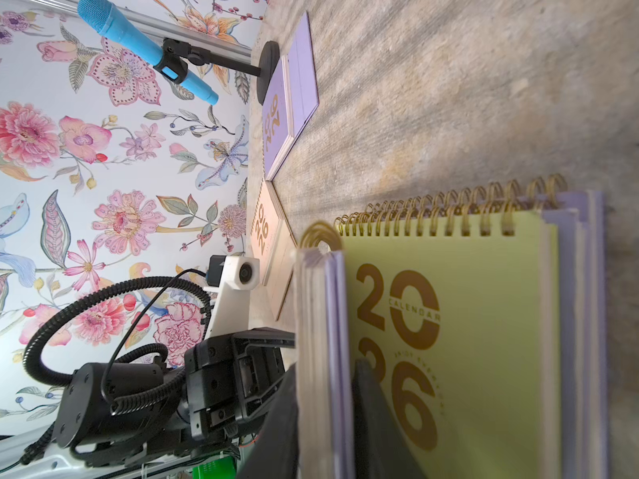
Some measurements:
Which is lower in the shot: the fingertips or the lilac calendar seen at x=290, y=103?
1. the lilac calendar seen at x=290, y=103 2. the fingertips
2. the fingertips
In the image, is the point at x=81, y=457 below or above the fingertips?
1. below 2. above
1. below
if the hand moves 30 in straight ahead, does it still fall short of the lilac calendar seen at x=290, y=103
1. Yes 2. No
2. No
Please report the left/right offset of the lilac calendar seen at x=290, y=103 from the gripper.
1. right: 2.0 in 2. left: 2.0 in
2. left: 2.0 in
